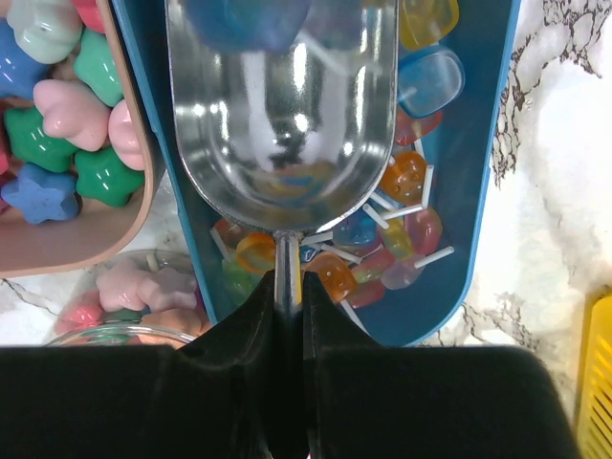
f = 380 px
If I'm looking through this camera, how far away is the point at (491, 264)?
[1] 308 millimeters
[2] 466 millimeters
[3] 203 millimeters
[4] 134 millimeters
3
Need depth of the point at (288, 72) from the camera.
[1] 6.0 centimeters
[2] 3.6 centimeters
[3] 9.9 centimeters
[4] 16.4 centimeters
3
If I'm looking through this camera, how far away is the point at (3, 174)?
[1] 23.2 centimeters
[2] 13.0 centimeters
2
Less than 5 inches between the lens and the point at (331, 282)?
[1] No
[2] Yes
1
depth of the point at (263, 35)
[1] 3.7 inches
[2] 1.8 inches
1
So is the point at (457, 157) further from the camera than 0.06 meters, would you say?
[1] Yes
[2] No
1
